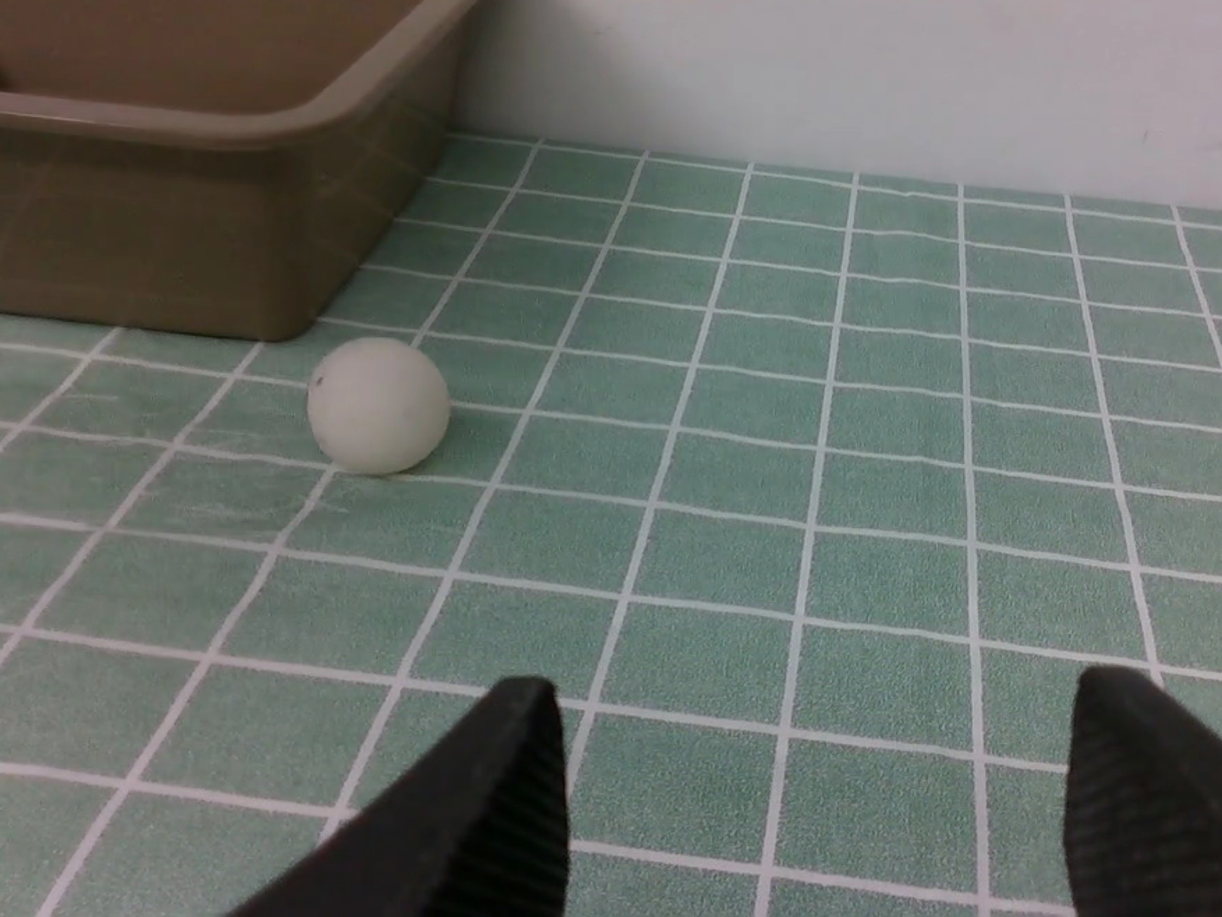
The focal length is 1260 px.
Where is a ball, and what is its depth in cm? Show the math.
Pixel: (378, 392)
Endpoints: (307, 406), (449, 406)
Apparent size = 449 - 307 = 142 px
Actual size: about 3.9 cm
Depth = focal length * actual size / apparent size = 1260 * 3.9 / 142 = 34.6 cm
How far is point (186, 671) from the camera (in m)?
0.31
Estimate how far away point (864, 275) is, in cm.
49.8
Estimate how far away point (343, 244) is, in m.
0.44
